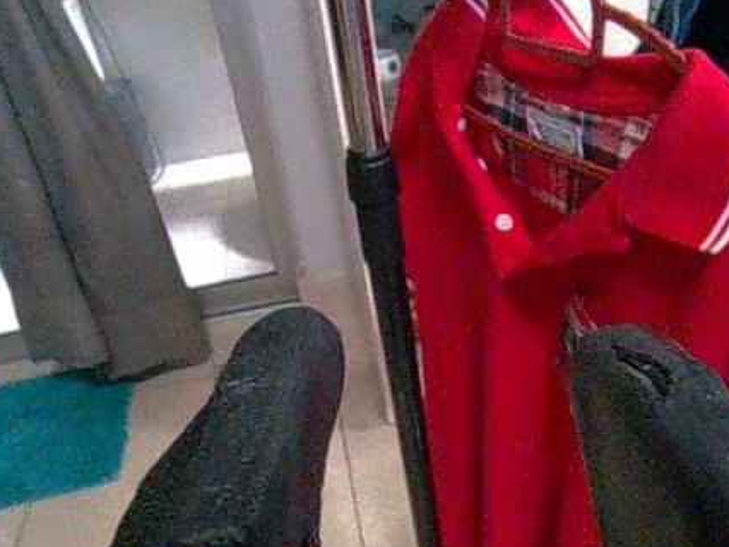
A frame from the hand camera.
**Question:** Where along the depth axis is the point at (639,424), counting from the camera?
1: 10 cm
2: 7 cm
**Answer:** 2: 7 cm

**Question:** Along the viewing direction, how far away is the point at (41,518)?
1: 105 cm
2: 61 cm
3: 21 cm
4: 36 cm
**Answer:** 1: 105 cm

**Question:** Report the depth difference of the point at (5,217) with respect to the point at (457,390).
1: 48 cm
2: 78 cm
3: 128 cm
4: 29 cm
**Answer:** 1: 48 cm

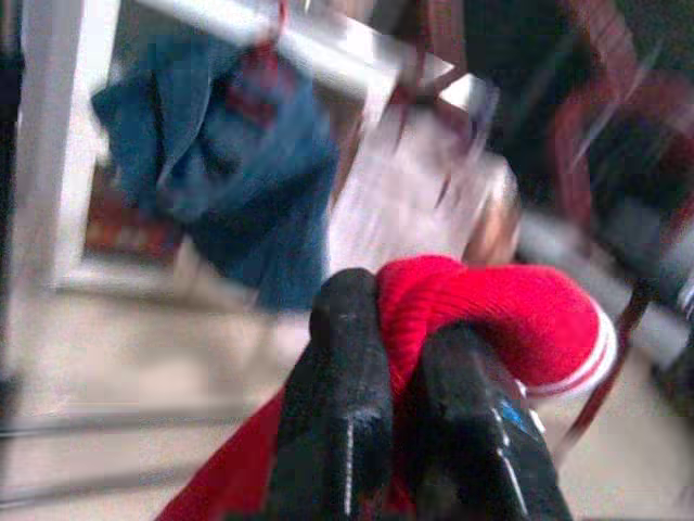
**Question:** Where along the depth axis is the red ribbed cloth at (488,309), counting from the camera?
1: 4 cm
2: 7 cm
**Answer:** 2: 7 cm

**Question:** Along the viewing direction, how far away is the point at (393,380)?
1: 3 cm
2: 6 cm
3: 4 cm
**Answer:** 2: 6 cm

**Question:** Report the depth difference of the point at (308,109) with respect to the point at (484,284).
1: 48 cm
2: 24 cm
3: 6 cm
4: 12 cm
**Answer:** 1: 48 cm

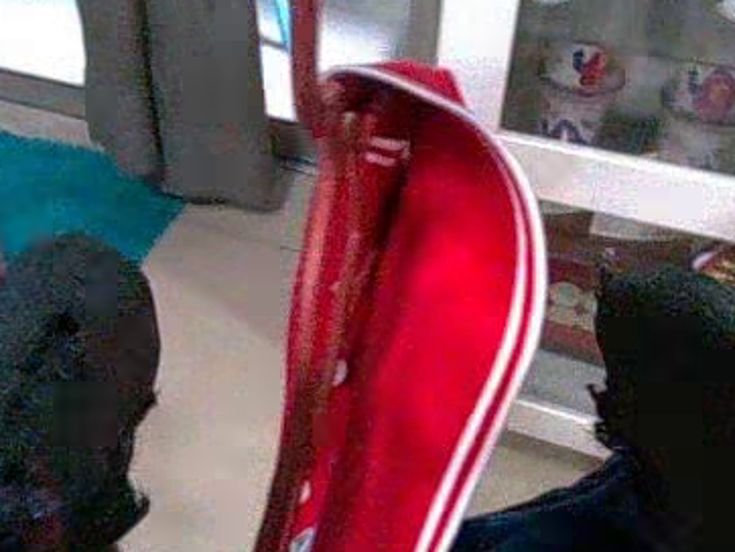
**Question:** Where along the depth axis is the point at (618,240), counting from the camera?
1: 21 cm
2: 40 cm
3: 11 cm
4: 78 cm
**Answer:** 4: 78 cm

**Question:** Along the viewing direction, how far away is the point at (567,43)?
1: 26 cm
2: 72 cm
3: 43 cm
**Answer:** 2: 72 cm

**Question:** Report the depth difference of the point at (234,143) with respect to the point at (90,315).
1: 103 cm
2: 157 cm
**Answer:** 1: 103 cm

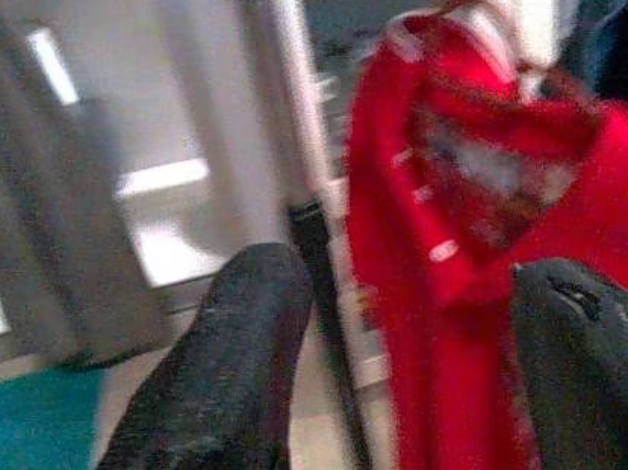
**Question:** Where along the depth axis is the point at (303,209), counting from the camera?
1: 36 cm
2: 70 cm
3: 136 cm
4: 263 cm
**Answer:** 1: 36 cm

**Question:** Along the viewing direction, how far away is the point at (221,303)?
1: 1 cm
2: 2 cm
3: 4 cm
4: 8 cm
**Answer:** 4: 8 cm

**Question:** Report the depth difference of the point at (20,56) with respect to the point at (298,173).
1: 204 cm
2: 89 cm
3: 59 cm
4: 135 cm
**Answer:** 3: 59 cm

